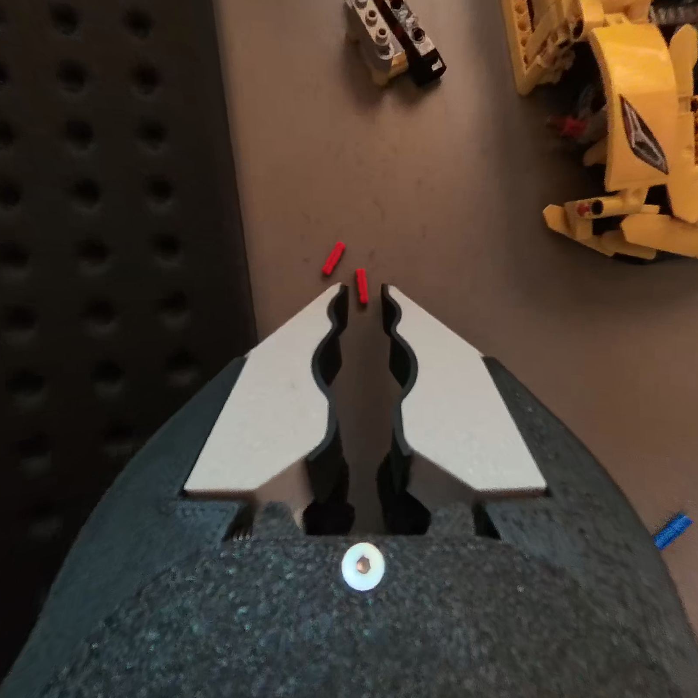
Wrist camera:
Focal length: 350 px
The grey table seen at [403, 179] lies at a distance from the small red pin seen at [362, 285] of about 54 millimeters.
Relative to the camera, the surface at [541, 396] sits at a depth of 158 millimeters.
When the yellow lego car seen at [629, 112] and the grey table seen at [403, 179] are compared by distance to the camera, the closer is the yellow lego car.
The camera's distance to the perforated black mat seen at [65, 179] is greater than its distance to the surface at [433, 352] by 29 millimeters.
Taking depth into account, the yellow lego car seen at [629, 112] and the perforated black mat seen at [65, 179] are 195 millimeters apart.
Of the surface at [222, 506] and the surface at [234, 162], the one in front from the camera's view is the surface at [222, 506].
